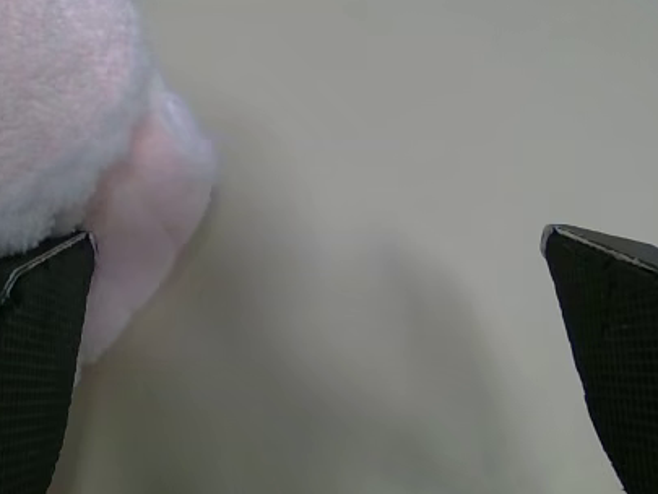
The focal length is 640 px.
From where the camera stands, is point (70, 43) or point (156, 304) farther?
point (156, 304)

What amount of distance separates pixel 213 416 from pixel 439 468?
45mm

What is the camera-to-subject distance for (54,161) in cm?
8.1

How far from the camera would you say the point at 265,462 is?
0.110 metres

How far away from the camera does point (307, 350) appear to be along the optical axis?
127 mm

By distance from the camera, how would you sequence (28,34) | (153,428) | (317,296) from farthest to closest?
(317,296)
(153,428)
(28,34)

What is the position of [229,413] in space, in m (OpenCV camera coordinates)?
(-0.017, 0.029, 0.111)

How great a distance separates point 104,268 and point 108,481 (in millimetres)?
34

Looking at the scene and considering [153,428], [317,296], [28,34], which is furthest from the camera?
[317,296]

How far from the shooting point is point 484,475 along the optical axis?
0.422 feet

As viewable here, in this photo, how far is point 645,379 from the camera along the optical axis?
0.262 feet

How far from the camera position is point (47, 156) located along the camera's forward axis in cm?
8.0

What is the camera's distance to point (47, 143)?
0.261 ft

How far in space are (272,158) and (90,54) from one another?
2.74 inches

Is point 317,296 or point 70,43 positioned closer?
point 70,43

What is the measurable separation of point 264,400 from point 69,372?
0.145ft

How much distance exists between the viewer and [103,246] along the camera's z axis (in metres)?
0.107

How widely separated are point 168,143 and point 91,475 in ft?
0.195

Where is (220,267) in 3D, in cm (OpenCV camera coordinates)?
(-2.2, 0.4, 12.6)

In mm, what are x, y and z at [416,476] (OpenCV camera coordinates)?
(16, 42, 123)

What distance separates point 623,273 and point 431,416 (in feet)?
0.190

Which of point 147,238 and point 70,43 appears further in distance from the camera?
point 147,238

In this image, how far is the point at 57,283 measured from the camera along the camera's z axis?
0.247ft
